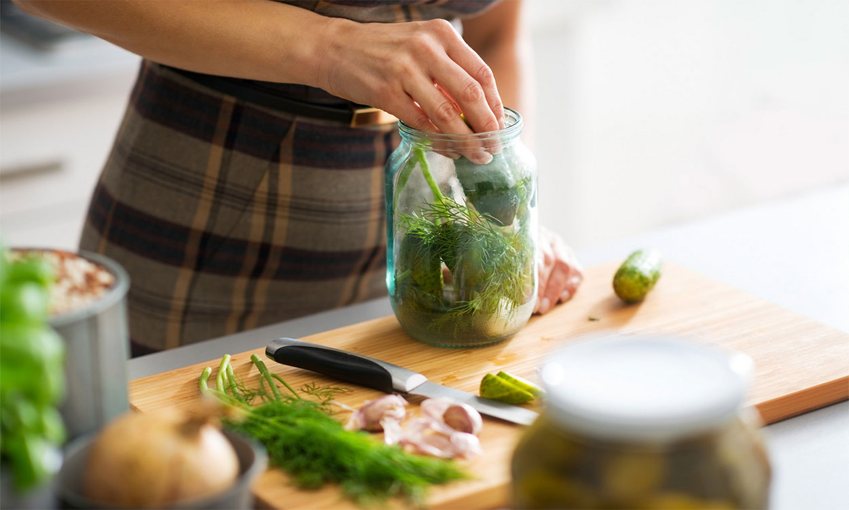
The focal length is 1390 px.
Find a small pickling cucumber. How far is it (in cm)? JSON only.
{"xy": [638, 275], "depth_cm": 111.3}
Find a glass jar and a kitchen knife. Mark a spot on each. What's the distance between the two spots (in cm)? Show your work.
Glass jar: at (461, 234), depth: about 99.9 cm
Kitchen knife: at (383, 377), depth: about 96.7 cm
Difference in the image plane: about 11.3 cm
Depth difference = 99.9 - 96.7 = 3.2 cm
Total distance = sqrt(difference in the image plane^2 + depth difference^2) = sqrt(11.3^2 + 3.2^2) = 11.7 cm
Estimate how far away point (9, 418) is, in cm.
69.3
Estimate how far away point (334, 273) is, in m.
1.32
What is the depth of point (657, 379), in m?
0.69
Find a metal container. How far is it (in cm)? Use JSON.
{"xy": [96, 355], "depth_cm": 78.3}
